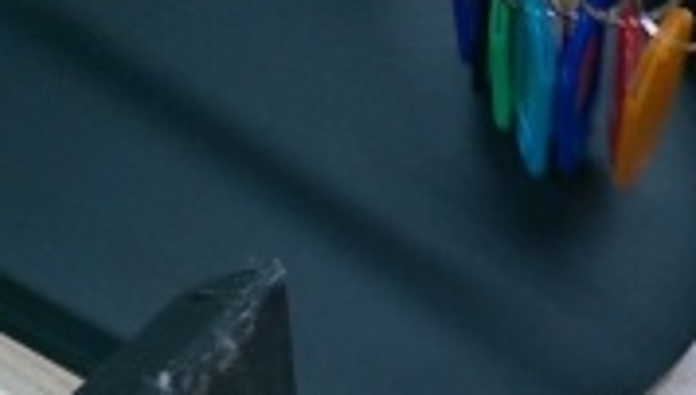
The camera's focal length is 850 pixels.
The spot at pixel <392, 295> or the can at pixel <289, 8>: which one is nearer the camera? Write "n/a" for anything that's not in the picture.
n/a
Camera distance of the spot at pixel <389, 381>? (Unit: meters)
Looks like 0.188 m.
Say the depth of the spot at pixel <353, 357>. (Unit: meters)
I'd say 0.192 m.
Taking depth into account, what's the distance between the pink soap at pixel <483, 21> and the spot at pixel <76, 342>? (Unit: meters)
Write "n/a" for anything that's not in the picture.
n/a
